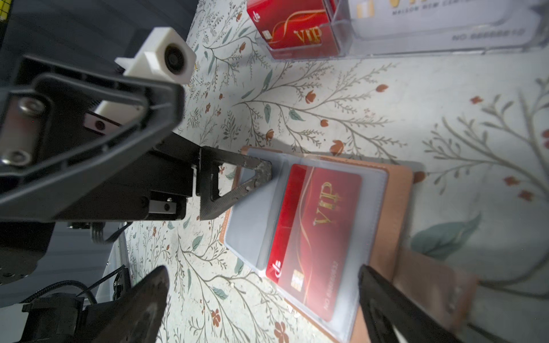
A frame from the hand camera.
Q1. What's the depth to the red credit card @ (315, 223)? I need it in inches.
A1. around 5.2 inches

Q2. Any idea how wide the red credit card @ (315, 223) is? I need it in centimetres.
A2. around 5.3 centimetres

